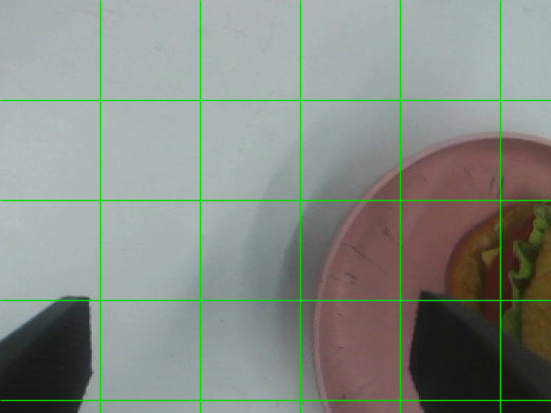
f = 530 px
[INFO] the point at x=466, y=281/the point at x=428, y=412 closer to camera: the point at x=428, y=412
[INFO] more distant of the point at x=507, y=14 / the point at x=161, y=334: the point at x=507, y=14
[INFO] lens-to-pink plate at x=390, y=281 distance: 29.2 cm
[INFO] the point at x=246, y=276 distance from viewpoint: 27.6 cm
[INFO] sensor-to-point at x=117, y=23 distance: 26.6 cm
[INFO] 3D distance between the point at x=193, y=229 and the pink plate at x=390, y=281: 11.1 cm
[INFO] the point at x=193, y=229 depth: 27.1 cm
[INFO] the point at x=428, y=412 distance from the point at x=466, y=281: 17.2 cm
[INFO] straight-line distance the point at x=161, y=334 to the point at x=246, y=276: 5.2 cm
